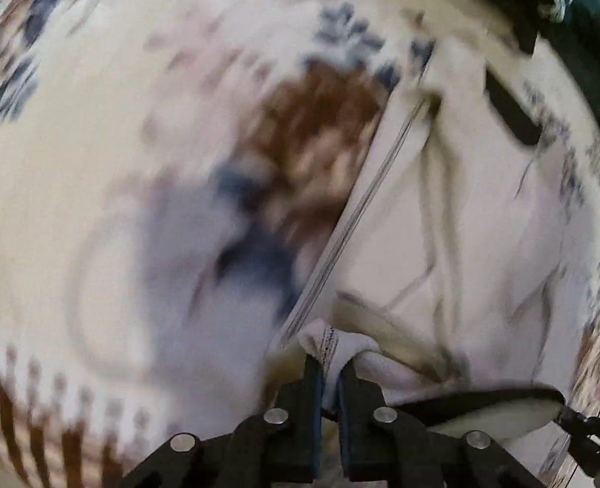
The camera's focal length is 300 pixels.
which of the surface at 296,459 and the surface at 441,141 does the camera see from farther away the surface at 441,141
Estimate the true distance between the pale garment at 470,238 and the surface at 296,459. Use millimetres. about 231 millimeters
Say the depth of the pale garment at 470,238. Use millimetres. about 225 millimeters
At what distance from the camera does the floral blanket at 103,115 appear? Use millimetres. about 145 millimeters
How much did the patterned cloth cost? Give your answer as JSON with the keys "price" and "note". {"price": null, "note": "I can't tell the price from the photo"}
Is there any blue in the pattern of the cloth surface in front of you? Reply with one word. Yes
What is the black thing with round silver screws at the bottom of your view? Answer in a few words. Your gripper
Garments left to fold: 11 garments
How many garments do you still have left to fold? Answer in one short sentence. I have 11 garments left to fold.
